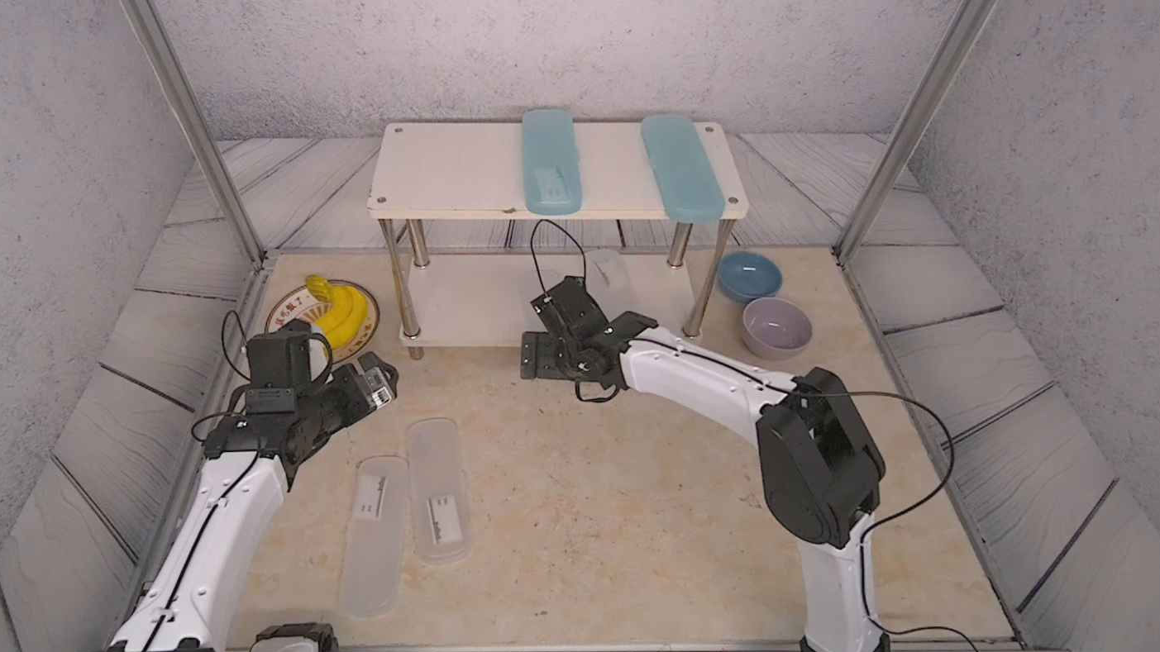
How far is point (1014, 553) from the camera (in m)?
0.86
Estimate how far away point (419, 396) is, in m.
1.04
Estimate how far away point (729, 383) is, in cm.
57.9
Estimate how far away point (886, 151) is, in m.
1.09
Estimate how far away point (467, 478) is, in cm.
92.7
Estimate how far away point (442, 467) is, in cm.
93.7
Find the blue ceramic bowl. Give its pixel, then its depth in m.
(745, 277), 1.169 m
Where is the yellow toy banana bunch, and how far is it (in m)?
(342, 316), 1.065 m
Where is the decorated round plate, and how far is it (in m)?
(297, 304), 1.145 m
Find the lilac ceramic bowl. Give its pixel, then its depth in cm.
(773, 328), 107.7 cm
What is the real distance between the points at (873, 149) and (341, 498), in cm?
106.4
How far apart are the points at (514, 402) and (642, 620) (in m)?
0.37
